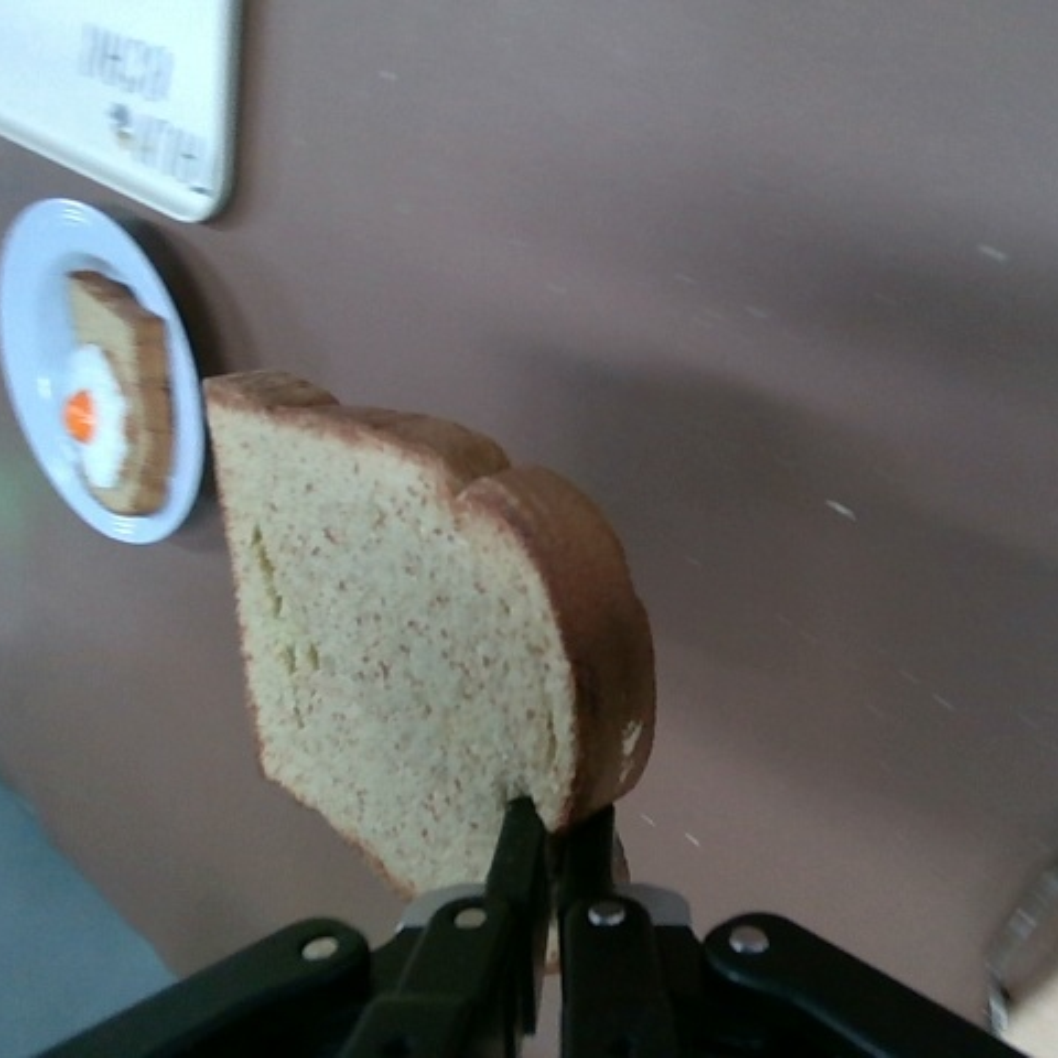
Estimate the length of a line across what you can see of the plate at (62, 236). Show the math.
Real span ≈ 21.5 cm
Opposite edges: (57, 200), (142, 542)
Span in pixels = √((142 - 57)² + (542 - 200)²) = 352 px
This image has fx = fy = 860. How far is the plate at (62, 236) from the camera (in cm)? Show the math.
Depth = focal length × real span / span in pixels = 860 × 21.5 / 352 = 52.5 cm
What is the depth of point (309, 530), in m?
0.186
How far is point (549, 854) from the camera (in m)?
0.147
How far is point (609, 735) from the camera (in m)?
0.143
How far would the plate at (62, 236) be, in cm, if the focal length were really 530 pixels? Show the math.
Depth = focal length × real span / span in pixels = 530 × 21.5 / 352 = 32.4 cm
